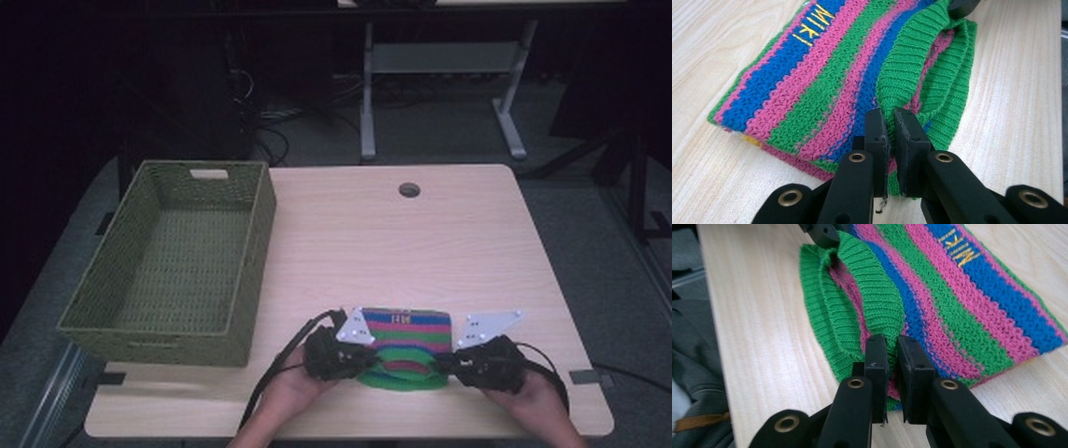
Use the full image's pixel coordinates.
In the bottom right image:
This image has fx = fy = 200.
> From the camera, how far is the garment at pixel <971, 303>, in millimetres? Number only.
107
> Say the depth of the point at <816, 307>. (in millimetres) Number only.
139
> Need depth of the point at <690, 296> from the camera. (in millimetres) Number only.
974
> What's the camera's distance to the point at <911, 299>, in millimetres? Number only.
115
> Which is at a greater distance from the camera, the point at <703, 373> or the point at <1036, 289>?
point at <703, 373>
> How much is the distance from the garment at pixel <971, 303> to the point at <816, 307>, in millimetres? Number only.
96
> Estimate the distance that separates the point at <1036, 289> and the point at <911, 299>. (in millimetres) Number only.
106
